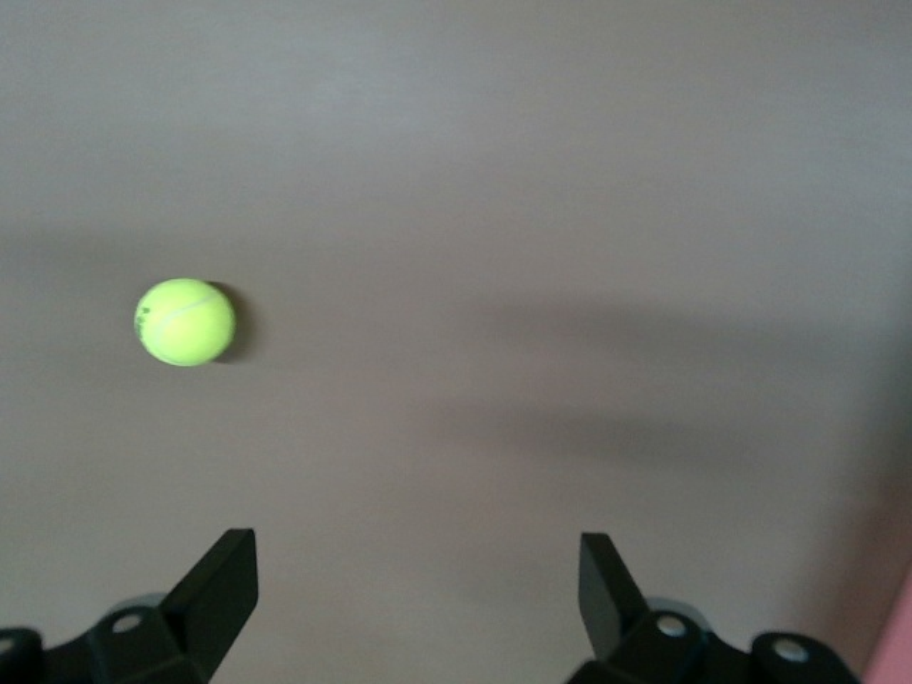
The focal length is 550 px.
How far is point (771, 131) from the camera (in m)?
0.389
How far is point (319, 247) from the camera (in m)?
0.431
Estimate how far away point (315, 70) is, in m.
0.396
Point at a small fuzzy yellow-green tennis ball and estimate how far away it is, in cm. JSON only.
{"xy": [185, 319], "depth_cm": 39.3}
